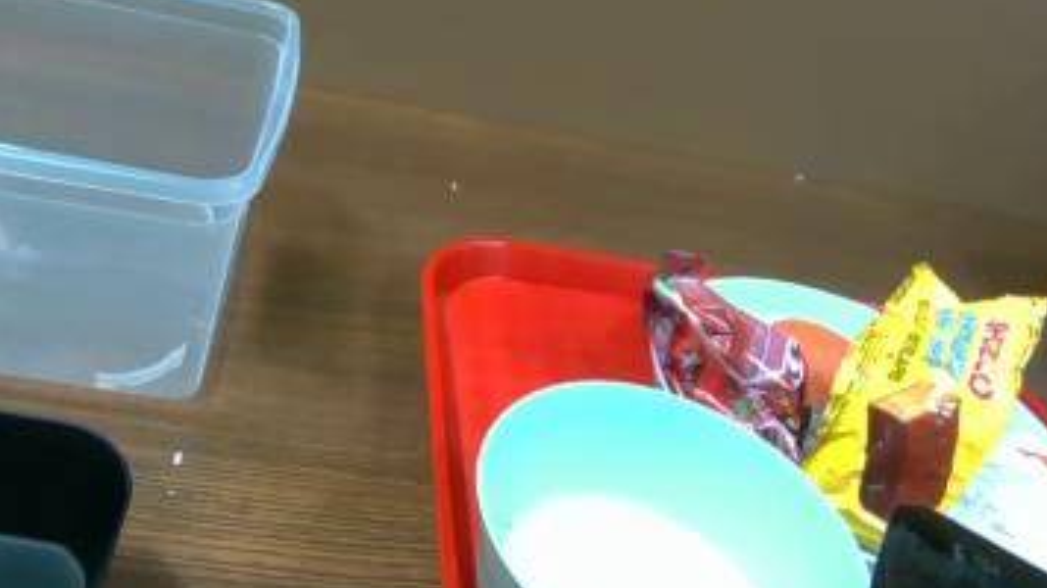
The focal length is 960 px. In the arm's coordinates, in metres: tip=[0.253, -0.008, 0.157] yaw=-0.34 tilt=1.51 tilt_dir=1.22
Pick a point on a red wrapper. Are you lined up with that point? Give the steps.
Red wrapper: at (727, 360)
Going straight down, the gripper lands: below the picture
Offset right in the picture ≈ 0.158 m
Offset up in the picture ≈ 0.239 m
Picture right, in the arm's axes = (cos(yaw), sin(yaw)) = (cos(-0.34), sin(-0.34)) = (0.943, -0.333)
Picture up, in the arm's axes = (-sin(yaw), cos(yaw)) = (0.333, 0.943)
Move = offset right × picture right + offset up × picture up = 0.158 × (0.943, -0.333) + 0.239 × (0.333, 0.943) = (0.229, 0.173) m
Target = tip + move = (0.253, -0.008) + (0.229, 0.173) = (0.482, 0.165) m
Distance to move = √(0.229² + 0.173²) = 0.287 m
Lined up (within 0.02 m)? 0.287 ≥ 0.02, so no
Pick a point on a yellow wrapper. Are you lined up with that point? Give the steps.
Yellow wrapper: at (924, 395)
Going straight down, the gripper lands: below the picture
Offset right in the picture ≈ 0.201 m
Offset up in the picture ≈ 0.188 m
Picture right, in the arm's axes = (cos(yaw), sin(yaw)) = (cos(-0.34), sin(-0.34)) = (0.943, -0.333)
Picture up, in the arm's axes = (-sin(yaw), cos(yaw)) = (0.333, 0.943)
Move = offset right × picture right + offset up × picture up = 0.201 × (0.943, -0.333) + 0.188 × (0.333, 0.943) = (0.252, 0.110) m
Target = tip + move = (0.253, -0.008) + (0.252, 0.110) = (0.505, 0.102) m
Distance to move = √(0.252² + 0.110²) = 0.275 m
Lined up (within 0.02 m)? 0.275 ≥ 0.02, so no
